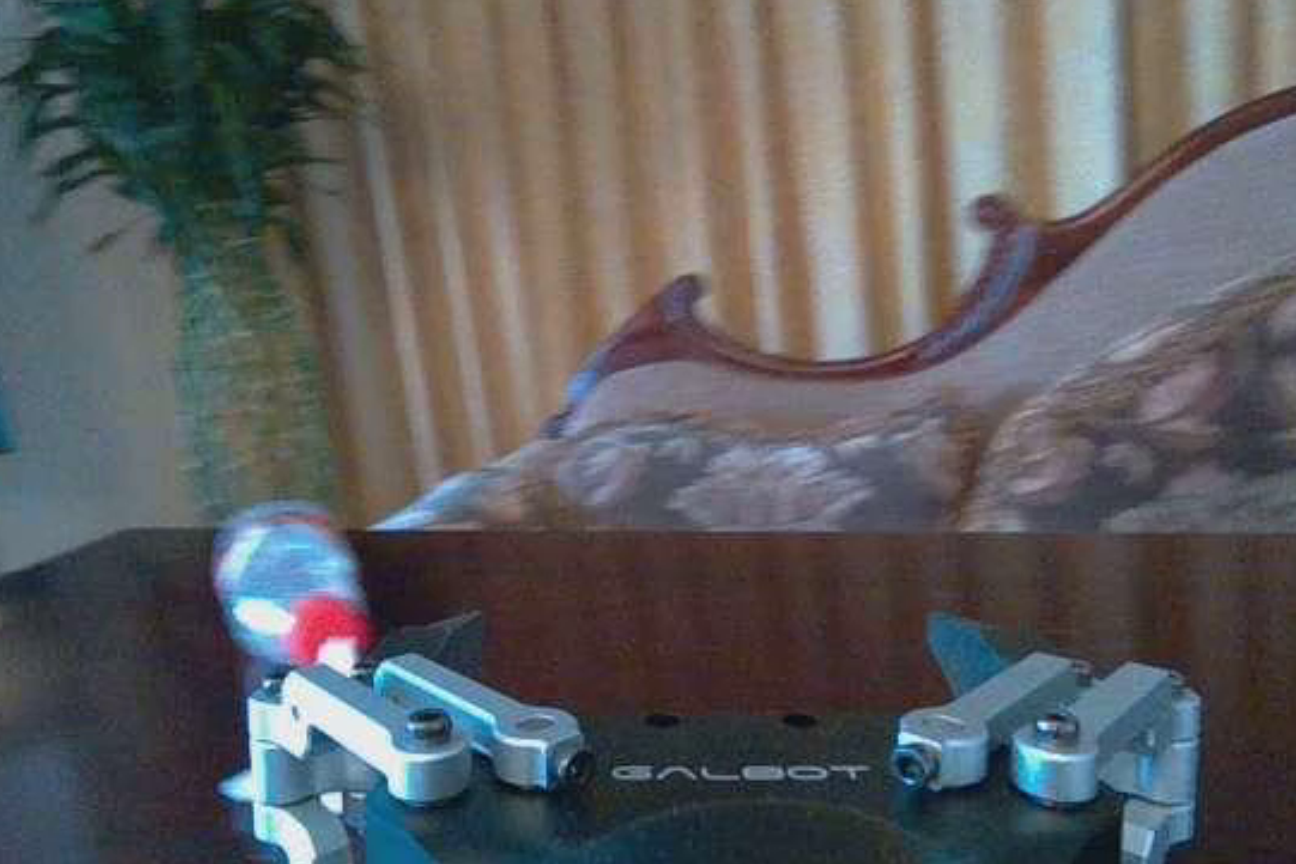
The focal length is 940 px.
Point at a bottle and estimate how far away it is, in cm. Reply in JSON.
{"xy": [293, 585], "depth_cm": 44.7}
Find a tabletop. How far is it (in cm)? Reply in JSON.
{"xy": [746, 601], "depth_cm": 47.2}
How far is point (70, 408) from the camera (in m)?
2.537
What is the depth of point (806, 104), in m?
2.141
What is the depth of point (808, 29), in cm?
210.1
